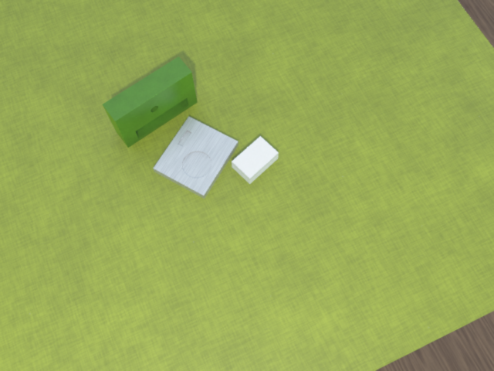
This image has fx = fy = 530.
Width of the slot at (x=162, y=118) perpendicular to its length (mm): 19
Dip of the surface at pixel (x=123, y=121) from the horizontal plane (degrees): 89
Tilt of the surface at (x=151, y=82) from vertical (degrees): 90
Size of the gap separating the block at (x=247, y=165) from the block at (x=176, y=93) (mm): 100
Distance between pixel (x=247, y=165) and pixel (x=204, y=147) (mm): 61
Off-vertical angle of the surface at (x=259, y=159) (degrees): 90
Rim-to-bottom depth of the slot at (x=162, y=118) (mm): 8
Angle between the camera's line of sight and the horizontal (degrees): 68
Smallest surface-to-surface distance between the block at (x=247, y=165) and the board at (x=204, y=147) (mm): 9
